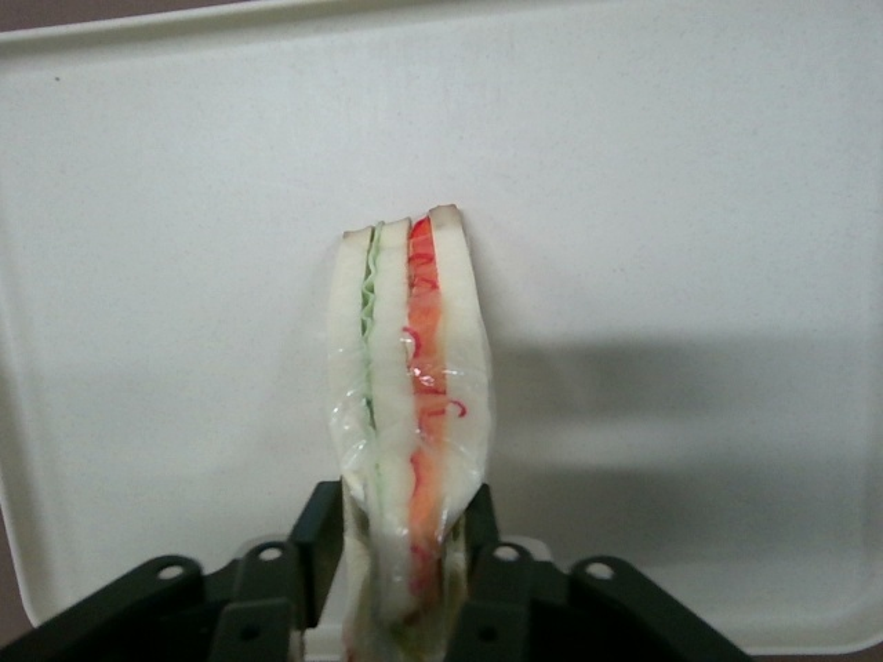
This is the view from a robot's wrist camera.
Is moving up or moving down in the wrist cam view what aims the gripper at the tray near column 660, row 166? Up
How far must I translate sideways so my jaws align with the tray near column 660, row 166? Right by 3.6 inches
Depth estimate for the tray near column 660, row 166, please. Approx. 7.8 inches
